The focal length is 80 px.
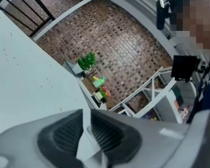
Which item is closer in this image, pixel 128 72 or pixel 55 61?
pixel 55 61

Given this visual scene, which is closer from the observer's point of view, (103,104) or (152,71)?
(103,104)

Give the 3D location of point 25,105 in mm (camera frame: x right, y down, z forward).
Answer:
(-192, 64, 139)

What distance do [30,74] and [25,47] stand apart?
0.550 ft

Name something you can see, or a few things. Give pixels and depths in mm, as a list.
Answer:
- brick wall (123, 41): 1416 mm
- green plant (87, 62): 755 mm

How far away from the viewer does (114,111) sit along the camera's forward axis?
141.2 centimetres

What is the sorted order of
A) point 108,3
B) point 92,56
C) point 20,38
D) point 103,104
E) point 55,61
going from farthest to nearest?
point 108,3 → point 103,104 → point 92,56 → point 55,61 → point 20,38

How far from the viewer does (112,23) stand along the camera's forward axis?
1.39 metres

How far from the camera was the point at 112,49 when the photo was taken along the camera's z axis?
1.41 metres

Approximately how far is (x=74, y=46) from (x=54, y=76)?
1.26 metres

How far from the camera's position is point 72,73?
76.1 centimetres

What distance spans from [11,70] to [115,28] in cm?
173.9

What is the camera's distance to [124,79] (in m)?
1.44

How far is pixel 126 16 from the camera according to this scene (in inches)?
55.10

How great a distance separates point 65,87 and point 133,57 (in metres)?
1.35

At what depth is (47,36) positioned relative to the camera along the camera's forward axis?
1312 mm

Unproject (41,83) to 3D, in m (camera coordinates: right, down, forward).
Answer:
(-0.236, 0.006, 0.242)

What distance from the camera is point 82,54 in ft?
4.53
